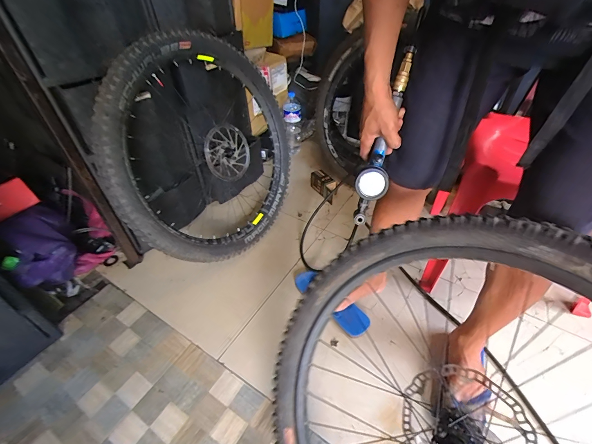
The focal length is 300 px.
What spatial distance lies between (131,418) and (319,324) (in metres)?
0.521

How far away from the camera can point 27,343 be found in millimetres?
808

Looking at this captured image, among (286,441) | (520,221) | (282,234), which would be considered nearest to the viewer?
(520,221)

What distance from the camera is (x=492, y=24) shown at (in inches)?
16.38

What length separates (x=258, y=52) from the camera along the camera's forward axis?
1.281 m

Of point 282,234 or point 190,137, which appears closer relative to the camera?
point 190,137

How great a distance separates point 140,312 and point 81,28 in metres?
0.767

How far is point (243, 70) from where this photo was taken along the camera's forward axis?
99.7 centimetres

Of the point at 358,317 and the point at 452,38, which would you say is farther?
the point at 358,317

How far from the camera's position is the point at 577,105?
406mm

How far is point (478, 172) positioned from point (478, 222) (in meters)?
0.322

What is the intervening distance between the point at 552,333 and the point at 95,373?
4.119ft

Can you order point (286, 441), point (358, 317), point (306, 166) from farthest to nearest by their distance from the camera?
1. point (306, 166)
2. point (358, 317)
3. point (286, 441)

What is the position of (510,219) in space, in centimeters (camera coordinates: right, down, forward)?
(32.9, -0.4, 45.8)

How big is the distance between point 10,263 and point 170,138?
1.799ft

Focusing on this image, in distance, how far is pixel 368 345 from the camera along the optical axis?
837 mm

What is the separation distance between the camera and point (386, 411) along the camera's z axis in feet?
2.386

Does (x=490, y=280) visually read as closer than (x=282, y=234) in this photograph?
Yes

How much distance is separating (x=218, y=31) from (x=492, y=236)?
1.036 m

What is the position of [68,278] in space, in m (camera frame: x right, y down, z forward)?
(-0.713, 0.176, 0.937)

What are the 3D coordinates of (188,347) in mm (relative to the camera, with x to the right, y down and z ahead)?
(-304, 355, 846)

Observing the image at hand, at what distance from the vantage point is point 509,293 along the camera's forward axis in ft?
1.992

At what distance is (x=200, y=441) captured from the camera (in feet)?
2.233
